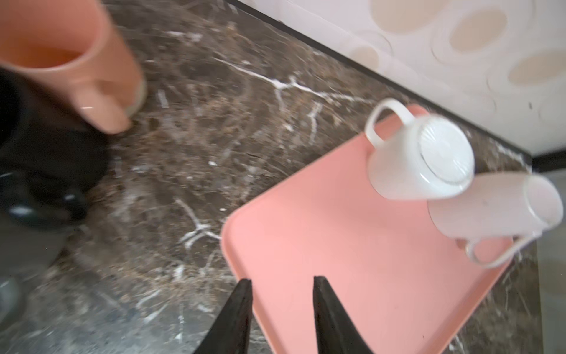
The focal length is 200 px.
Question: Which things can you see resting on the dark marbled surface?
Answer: A pink tray and several mugs

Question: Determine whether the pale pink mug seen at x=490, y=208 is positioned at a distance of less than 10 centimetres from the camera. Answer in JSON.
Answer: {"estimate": false}

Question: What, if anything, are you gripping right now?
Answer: Nothing

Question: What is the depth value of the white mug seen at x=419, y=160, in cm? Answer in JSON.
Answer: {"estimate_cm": 21}

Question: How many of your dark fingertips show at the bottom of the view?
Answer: Two of my fingertips show.

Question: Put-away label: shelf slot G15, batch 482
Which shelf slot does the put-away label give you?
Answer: The label gives shelf slot G15.

